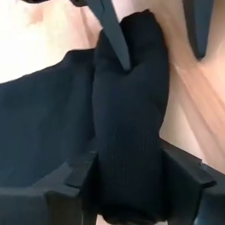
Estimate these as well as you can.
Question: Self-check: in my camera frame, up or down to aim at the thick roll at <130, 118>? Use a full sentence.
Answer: To be aimed dead at the thick roll at <130, 118>, I should move in my camera view up.

